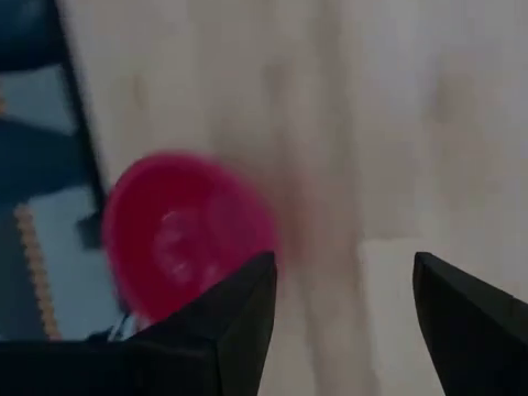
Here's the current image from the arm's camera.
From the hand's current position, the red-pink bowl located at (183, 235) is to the left.
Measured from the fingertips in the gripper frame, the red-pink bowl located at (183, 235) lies 4.1 inches left, 2.4 inches down and 5.6 inches forward.
